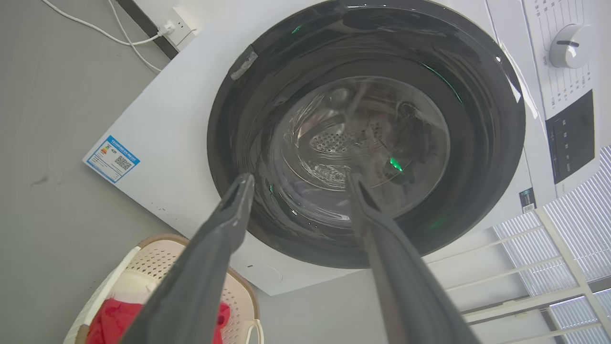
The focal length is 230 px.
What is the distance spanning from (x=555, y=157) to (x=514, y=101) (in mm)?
217

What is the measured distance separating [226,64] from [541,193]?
0.635 metres

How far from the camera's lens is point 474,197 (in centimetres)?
39.9

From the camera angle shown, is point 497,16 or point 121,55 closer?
point 497,16

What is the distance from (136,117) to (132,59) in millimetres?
519

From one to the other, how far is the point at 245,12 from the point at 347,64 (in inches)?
5.89

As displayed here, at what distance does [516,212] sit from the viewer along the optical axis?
0.469 metres

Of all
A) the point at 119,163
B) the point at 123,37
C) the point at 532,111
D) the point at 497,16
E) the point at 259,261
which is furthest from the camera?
the point at 123,37

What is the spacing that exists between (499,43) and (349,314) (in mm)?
1145

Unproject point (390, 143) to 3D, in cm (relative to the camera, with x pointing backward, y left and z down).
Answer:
(-43.5, -16.1, -4.0)

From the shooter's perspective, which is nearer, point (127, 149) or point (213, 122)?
point (213, 122)

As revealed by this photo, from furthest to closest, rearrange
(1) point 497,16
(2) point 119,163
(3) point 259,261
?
1. (3) point 259,261
2. (2) point 119,163
3. (1) point 497,16

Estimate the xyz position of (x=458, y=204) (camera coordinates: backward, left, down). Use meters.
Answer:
(-0.413, -0.276, 0.073)

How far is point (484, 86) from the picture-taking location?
0.307 metres

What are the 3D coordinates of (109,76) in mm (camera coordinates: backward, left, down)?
(-652, 563, -253)

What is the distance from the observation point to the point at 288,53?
0.991 ft

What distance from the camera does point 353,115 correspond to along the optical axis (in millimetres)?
413

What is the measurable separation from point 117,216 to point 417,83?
25.26 inches

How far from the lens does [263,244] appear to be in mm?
572

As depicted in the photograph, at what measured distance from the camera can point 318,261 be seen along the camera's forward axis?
514mm

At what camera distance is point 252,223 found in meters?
0.473

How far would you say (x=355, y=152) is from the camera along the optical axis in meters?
0.460

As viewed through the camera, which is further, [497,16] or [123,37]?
[123,37]
